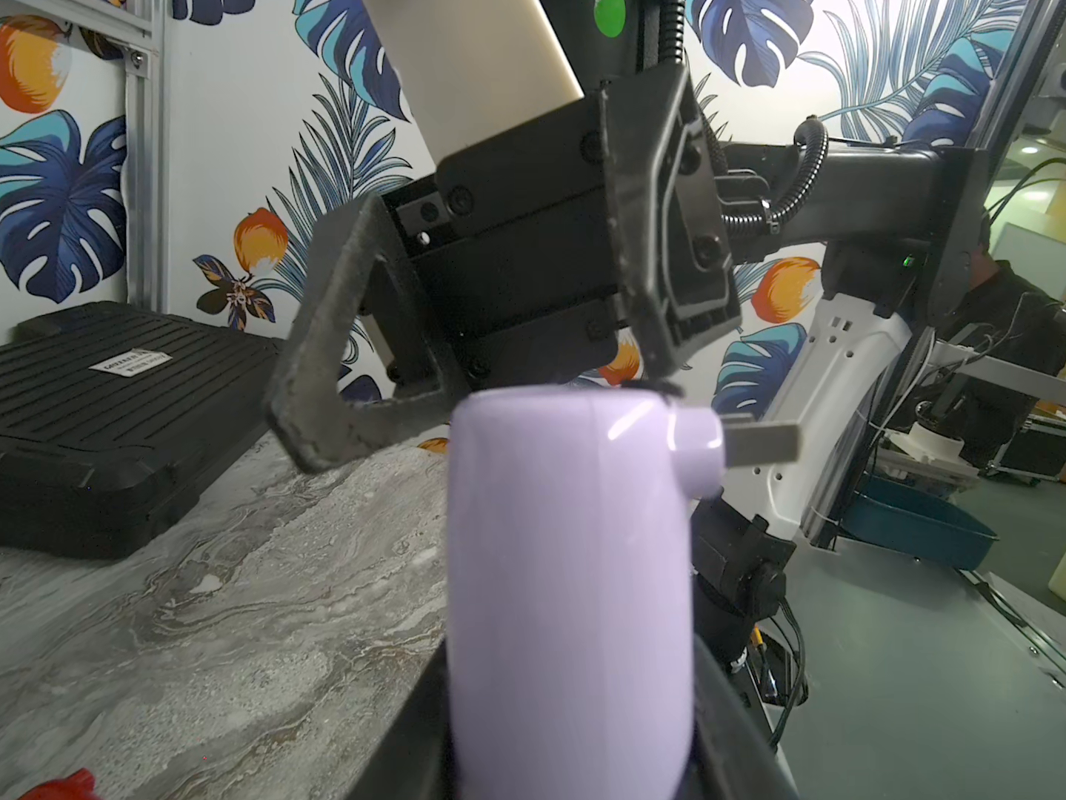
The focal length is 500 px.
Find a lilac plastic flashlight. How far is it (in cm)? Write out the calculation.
Pixel: (578, 471)
Edges: (447, 618), (691, 624)
Apparent size = √((691 - 447)² + (624 - 618)²) = 244 px
Physical size ≈ 3.4 cm
Distance from the camera = focal length · physical size / apparent size = 500 · 3.4 / 244 = 7.0 cm
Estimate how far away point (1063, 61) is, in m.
0.545
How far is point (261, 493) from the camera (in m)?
0.515
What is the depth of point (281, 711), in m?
0.332
